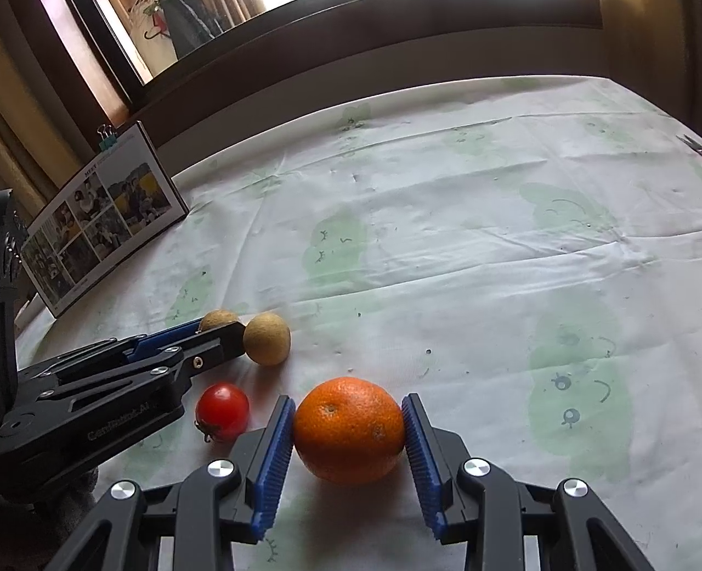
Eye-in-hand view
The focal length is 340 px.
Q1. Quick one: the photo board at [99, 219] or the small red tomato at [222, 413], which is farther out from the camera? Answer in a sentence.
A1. In this photo, of the small red tomato at [222, 413] and the photo board at [99, 219], the more distant one is the photo board.

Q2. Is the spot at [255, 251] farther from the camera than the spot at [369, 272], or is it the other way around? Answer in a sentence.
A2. In terms of distance to the camera, between the spot at [255, 251] and the spot at [369, 272] the larger belongs to the spot at [255, 251].

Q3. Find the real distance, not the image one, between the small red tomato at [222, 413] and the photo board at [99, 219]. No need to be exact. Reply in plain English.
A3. Straight-line distance, the small red tomato at [222, 413] to the photo board at [99, 219]: 38 cm.

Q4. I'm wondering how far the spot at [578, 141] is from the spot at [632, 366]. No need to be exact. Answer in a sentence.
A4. The estimated distance from the spot at [578, 141] to the spot at [632, 366] is 21 cm.

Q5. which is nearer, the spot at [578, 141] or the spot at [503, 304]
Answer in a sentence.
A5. Of the spot at [503, 304] and the spot at [578, 141], the one nearer the lens is the spot at [503, 304].

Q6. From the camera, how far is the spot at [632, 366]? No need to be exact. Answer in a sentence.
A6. From where the picture was taken, the spot at [632, 366] is about 10 cm away.

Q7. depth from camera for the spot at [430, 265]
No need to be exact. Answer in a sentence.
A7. The range from the camera to the spot at [430, 265] is 18 cm.

